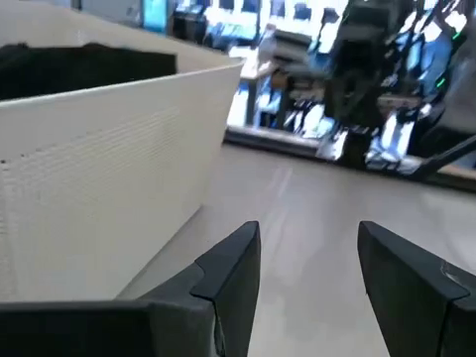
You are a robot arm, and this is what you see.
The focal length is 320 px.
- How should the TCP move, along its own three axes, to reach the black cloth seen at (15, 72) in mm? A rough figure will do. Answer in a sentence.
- That's 291 mm left, 49 mm up and 258 mm forward.
